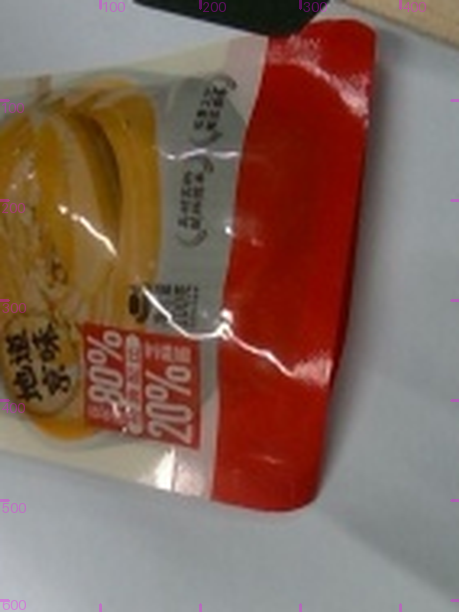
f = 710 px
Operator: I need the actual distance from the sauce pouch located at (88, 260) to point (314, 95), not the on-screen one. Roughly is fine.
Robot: The distance is about 5 cm.
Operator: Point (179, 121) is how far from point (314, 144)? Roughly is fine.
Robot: Straight line: 3 cm.
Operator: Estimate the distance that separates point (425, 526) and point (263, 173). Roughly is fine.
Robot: 7 cm or so.
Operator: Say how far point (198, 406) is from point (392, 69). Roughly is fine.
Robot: It's about 7 cm.
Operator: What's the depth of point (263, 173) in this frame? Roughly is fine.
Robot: The camera is 14 cm from point (263, 173).
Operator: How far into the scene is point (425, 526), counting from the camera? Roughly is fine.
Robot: 13 cm or so.
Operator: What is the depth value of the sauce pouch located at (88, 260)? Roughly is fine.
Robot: Close to 15 cm.
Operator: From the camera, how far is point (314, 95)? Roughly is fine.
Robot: Around 14 cm.
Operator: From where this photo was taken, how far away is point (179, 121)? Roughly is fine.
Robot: Somewhere near 14 cm.
